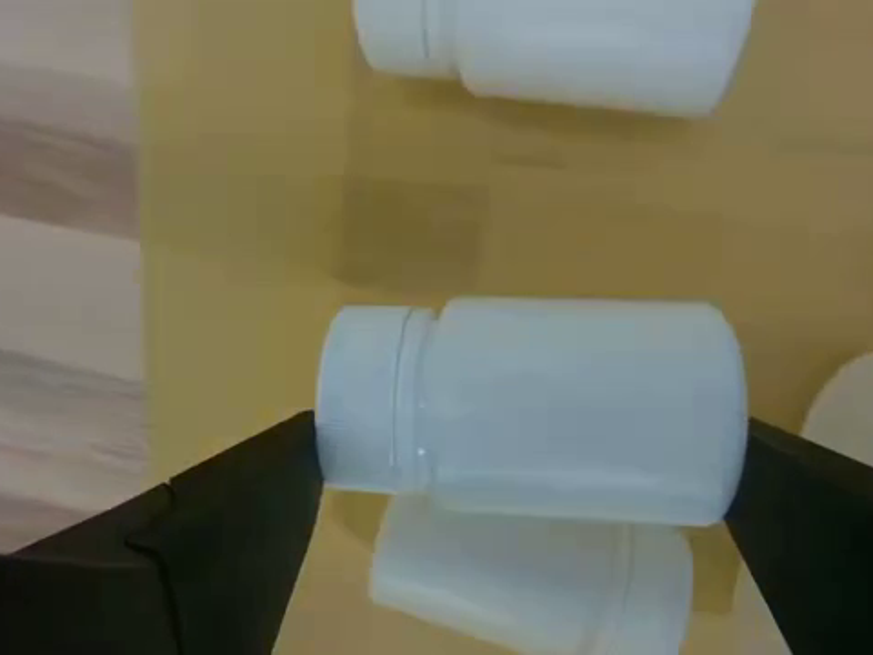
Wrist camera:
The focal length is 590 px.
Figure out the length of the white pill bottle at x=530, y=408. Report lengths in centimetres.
about 6.7 centimeters
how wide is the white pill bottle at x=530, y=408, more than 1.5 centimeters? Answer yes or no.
yes
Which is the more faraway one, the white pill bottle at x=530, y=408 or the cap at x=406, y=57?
the cap
